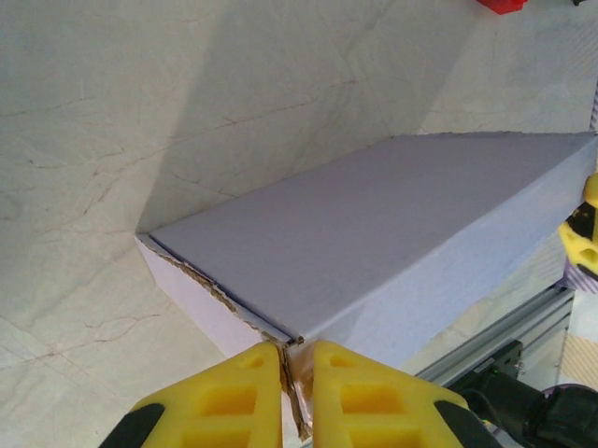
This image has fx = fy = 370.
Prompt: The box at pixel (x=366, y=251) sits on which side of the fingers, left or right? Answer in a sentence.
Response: Relative to the end effector, the box falls on the right.

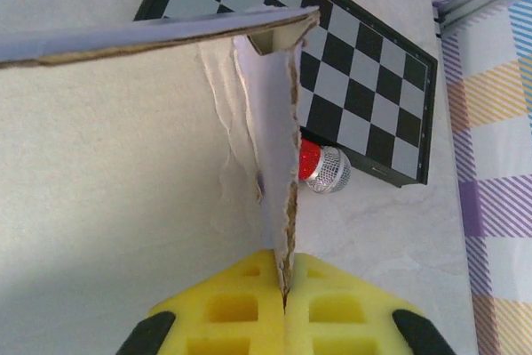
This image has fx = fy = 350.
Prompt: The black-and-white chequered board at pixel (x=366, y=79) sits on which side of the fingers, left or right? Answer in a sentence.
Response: Relative to the end effector, the black-and-white chequered board falls on the right.

